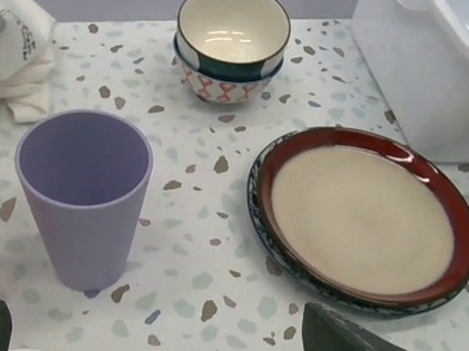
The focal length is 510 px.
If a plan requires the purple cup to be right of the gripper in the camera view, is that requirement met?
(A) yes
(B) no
B

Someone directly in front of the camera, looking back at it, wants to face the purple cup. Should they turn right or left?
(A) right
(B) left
A

